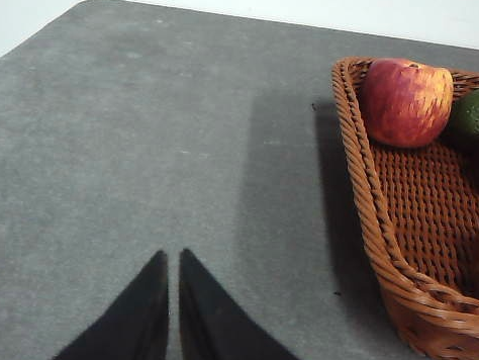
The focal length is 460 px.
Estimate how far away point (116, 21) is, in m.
0.65
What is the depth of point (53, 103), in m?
0.42
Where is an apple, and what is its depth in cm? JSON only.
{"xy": [405, 94], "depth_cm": 35.3}
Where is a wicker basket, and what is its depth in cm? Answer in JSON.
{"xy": [421, 210], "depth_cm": 32.1}
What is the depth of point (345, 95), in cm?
35.5
